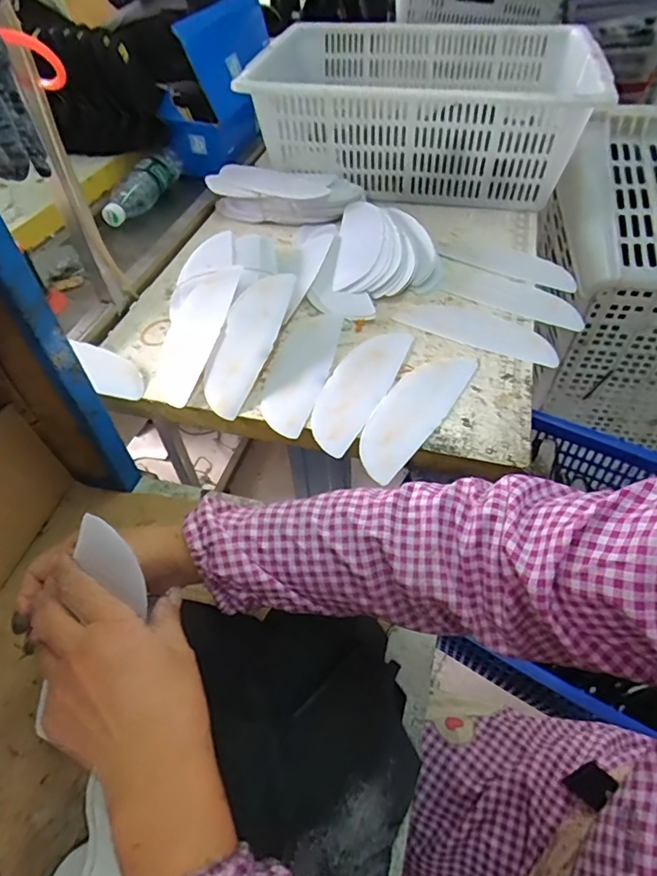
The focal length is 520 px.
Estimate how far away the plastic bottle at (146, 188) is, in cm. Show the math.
Edge pixels: (174, 152), (108, 225)
Physical span ~ 17.5 cm
Span in pixels = sqrt((174 - 108)**2 + (225 - 152)**2) = 98 px
Distance = focal length * physical span / span in pixels = 520 * 17.5 / 98 = 92.9 cm
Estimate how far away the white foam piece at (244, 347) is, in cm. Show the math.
Edge pixels: (278, 273), (221, 417)
Physical span ~ 18.5 cm
Span in pixels = sqrt((278 - 221)**2 + (417 - 273)**2) = 155 px
Distance = focal length * physical span / span in pixels = 520 * 18.5 / 155 = 62.1 cm
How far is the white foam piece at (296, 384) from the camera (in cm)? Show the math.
Edge pixels: (328, 313), (273, 430)
Physical span ~ 15.5 cm
Span in pixels = sqrt((328 - 273)**2 + (430 - 313)**2) = 129 px
Distance = focal length * physical span / span in pixels = 520 * 15.5 / 129 = 62.5 cm
